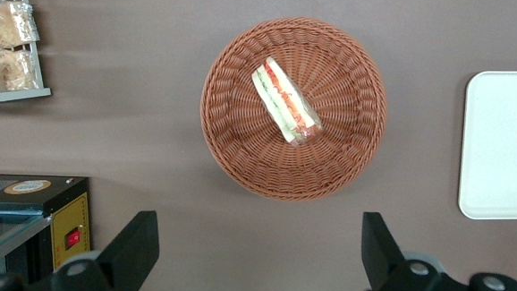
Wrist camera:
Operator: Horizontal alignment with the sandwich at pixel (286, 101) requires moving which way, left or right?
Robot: right
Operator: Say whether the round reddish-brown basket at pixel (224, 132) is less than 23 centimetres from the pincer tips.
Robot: No
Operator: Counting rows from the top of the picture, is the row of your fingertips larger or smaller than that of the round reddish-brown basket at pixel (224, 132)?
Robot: Larger
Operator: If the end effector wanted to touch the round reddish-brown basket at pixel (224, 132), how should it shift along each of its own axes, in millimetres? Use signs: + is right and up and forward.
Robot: [-93, -62, 412]
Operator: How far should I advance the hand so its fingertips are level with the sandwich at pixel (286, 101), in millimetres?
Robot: 340
